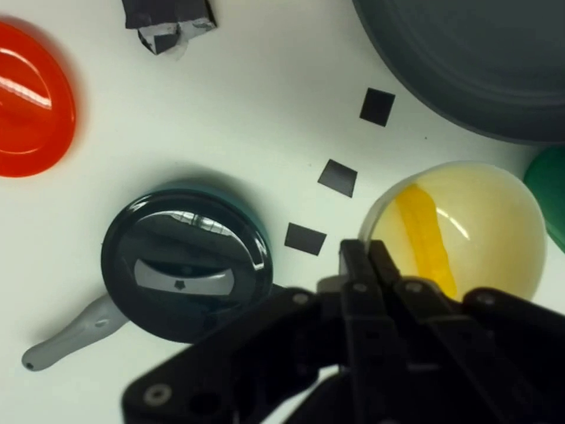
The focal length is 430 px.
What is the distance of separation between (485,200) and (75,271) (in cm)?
28.4

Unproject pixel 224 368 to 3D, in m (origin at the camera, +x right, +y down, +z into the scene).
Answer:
(-0.013, 0.034, 0.093)

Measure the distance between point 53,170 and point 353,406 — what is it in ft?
0.930

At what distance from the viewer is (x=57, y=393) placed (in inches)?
14.52

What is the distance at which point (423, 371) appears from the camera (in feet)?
0.314

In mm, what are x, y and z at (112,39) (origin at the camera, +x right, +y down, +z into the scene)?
(-104, -105, 263)

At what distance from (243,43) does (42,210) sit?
18.5cm

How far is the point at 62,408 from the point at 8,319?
0.311 ft

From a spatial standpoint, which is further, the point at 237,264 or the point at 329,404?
the point at 237,264

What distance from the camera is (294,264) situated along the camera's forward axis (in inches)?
12.45

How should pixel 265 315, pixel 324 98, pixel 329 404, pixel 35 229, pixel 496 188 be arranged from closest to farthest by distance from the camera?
pixel 329 404
pixel 265 315
pixel 496 188
pixel 324 98
pixel 35 229

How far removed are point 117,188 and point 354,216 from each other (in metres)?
0.166

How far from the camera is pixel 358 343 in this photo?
0.311 ft

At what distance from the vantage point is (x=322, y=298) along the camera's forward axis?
13.0cm

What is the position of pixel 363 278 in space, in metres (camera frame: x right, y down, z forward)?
(0.025, 0.020, 0.132)

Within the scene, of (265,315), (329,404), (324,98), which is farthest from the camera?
(324,98)

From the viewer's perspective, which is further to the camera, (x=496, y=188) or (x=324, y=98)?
(x=324, y=98)

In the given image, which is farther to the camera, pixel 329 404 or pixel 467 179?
pixel 467 179

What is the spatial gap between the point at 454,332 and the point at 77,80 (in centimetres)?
26.6

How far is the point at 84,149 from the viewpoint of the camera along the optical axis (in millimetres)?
289

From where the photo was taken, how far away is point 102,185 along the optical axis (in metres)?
0.299

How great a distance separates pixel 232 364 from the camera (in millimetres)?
94

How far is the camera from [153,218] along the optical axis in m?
0.273
